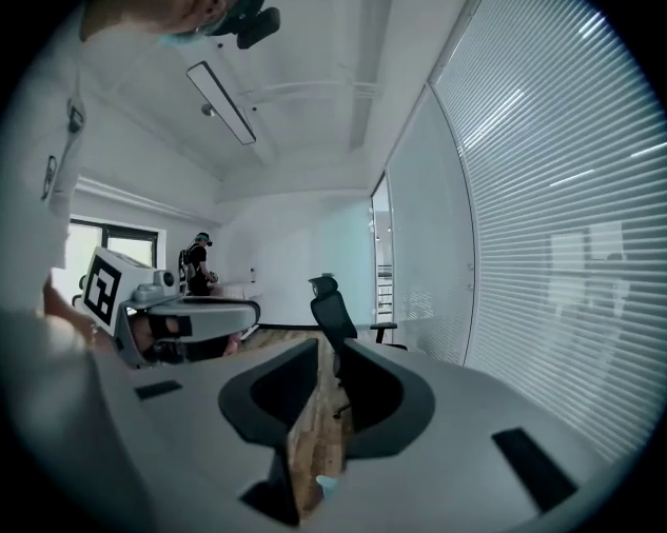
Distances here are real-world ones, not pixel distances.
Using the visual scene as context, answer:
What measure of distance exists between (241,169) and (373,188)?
8.753 feet

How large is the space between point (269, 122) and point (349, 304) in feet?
10.869

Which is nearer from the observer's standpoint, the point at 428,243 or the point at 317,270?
the point at 428,243

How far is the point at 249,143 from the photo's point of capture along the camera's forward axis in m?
1.631

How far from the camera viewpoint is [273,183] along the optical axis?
2688 millimetres

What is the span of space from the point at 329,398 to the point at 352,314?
5.198 feet

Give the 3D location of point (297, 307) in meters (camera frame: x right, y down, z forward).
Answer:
(-0.637, 0.723, 2.745)

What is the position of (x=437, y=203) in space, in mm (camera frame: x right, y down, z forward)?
(657, -393, 852)

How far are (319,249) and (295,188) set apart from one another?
48.38 inches

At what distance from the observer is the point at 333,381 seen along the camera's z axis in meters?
1.472

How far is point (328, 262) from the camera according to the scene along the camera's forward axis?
8.877ft

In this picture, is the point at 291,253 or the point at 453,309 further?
the point at 291,253

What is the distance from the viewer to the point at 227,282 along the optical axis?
2573 millimetres

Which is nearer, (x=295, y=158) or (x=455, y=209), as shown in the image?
(x=455, y=209)

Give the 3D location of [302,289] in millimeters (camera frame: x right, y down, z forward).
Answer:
(-534, 397, 2730)

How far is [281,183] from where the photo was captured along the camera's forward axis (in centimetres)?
268.8

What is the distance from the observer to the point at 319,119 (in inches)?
77.59

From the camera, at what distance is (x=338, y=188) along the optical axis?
267.7 centimetres

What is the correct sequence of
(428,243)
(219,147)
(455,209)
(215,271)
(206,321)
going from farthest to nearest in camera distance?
(215,271) > (219,147) > (428,243) > (455,209) > (206,321)

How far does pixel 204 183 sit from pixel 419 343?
4.066 meters

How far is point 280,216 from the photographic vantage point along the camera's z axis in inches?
105.95

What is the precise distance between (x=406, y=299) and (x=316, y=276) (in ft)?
5.376

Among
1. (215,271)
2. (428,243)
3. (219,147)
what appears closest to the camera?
(428,243)
